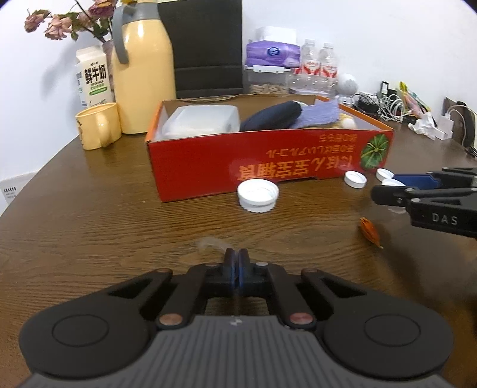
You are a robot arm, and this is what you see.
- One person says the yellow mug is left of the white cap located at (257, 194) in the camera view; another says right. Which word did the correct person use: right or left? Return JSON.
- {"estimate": "left"}
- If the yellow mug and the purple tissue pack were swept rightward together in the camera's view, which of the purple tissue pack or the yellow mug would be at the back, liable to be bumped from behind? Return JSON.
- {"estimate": "the yellow mug"}
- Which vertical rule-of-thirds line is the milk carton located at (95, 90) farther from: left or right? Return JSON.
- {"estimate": "right"}
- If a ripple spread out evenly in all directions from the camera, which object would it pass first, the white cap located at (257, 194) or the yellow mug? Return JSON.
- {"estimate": "the white cap"}
